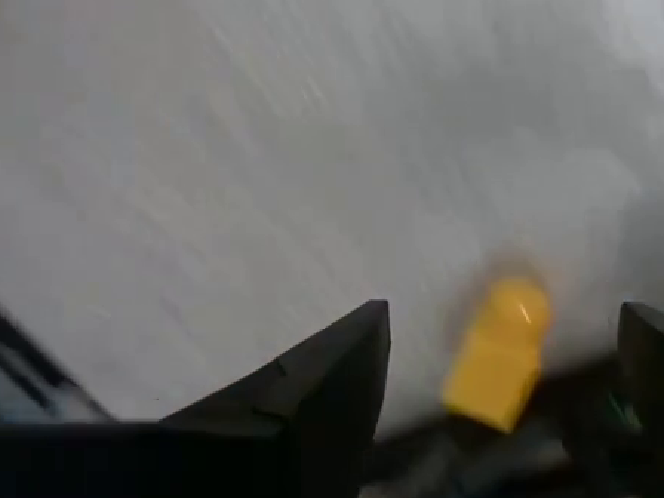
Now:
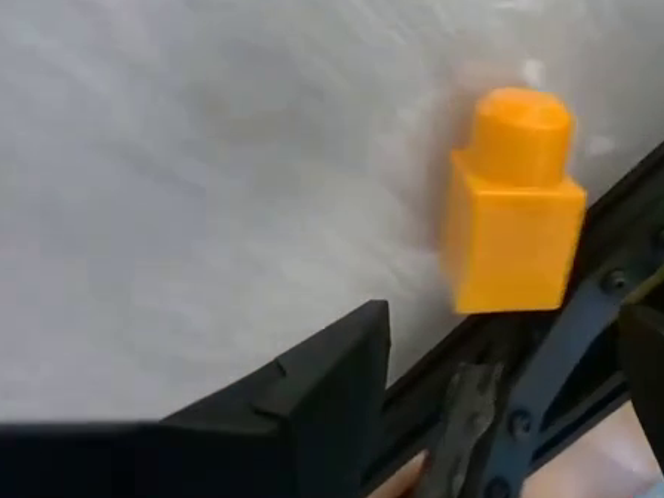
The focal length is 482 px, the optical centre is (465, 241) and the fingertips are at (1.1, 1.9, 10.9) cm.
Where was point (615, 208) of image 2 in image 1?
[573, 383]
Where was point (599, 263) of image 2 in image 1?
[549, 412]
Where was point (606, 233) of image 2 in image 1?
[559, 397]
